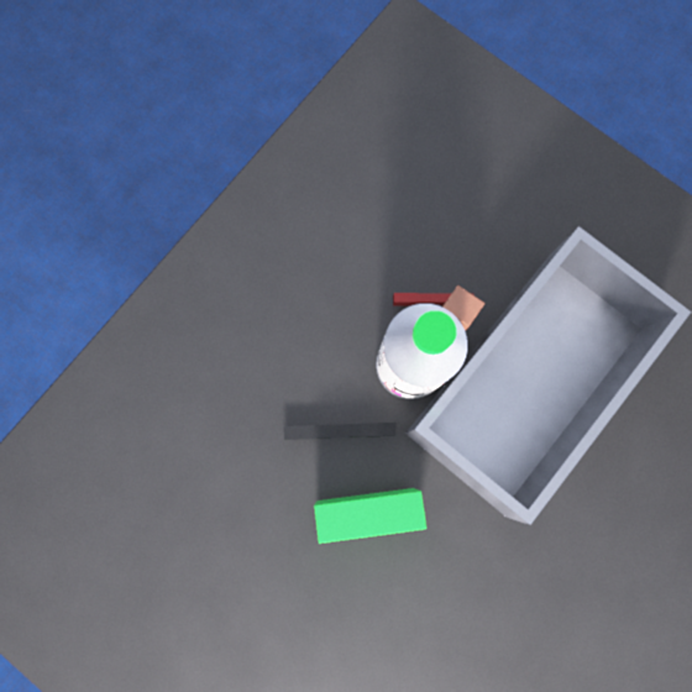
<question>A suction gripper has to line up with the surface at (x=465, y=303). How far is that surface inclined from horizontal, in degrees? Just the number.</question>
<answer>0</answer>
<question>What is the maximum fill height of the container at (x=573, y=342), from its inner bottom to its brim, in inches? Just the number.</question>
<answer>2.7</answer>
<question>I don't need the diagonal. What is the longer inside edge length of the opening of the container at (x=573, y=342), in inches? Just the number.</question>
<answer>8.4</answer>
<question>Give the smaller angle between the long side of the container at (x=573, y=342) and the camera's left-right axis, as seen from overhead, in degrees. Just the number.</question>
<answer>50</answer>
